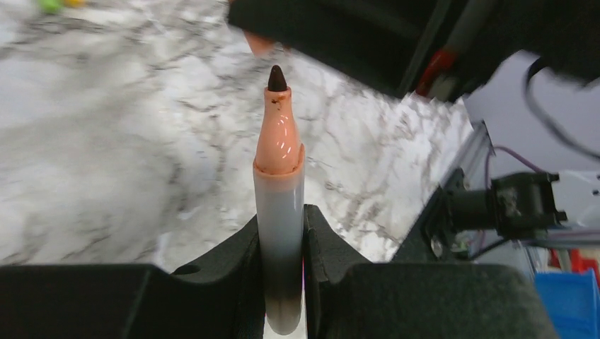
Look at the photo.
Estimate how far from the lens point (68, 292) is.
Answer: About 3.2cm.
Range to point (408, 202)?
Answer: About 41.1cm.
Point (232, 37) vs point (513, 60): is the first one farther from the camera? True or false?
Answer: False.
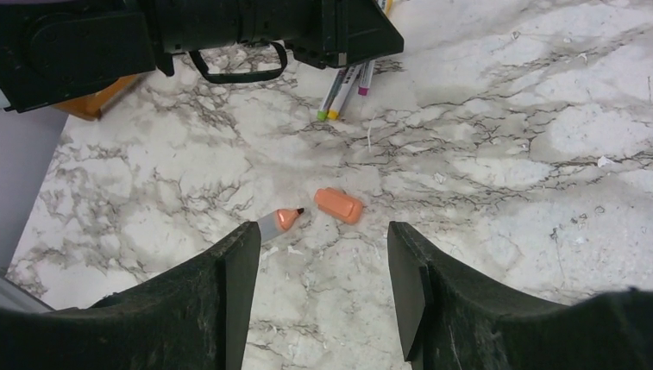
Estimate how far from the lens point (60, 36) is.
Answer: About 18.3cm.
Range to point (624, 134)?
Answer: About 26.9cm.
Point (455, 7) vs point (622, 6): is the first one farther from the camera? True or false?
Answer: True.
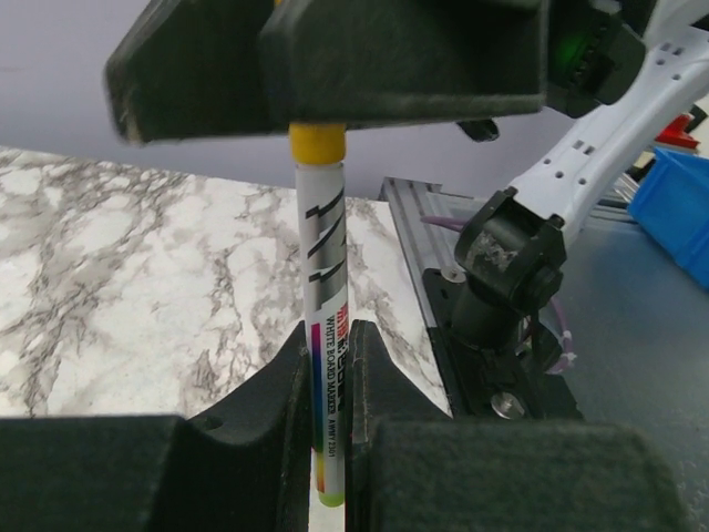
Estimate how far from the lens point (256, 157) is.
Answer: About 65.0cm.
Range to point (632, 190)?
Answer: About 94.7cm.
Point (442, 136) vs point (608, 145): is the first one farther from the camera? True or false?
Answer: True.
